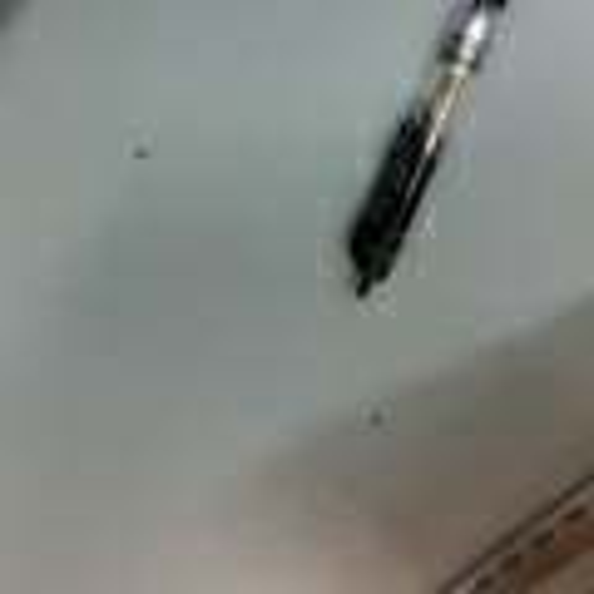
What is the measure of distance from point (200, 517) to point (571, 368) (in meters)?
0.15

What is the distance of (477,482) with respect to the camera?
283 mm

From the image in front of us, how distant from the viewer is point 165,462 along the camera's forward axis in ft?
0.93

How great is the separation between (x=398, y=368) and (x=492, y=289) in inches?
1.69

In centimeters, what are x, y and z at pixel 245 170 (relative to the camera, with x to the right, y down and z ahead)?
(-2.4, -4.8, 23.9)

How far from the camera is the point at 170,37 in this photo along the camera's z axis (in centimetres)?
22.5

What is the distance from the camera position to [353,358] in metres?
0.26

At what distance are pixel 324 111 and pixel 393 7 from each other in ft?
0.12

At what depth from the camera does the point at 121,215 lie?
0.808ft

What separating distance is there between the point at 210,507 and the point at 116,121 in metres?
0.15

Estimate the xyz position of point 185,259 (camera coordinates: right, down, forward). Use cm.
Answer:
(-4.6, -2.0, 25.2)

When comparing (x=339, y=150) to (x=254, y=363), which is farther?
(x=254, y=363)

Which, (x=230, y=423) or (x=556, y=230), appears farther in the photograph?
(x=230, y=423)

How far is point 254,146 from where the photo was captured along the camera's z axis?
236mm

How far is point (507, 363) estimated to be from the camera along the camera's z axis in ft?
0.86

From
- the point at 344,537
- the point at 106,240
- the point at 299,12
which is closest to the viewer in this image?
the point at 299,12

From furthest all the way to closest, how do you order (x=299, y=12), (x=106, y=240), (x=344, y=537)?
(x=344, y=537)
(x=106, y=240)
(x=299, y=12)

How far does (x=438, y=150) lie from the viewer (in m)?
0.23

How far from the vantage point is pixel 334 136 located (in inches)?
9.22

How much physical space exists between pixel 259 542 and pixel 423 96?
179 mm

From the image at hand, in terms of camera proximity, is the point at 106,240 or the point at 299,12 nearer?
the point at 299,12

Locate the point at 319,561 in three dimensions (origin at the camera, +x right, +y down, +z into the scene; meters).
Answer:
(-0.001, 0.096, 0.300)

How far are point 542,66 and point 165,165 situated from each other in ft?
0.39
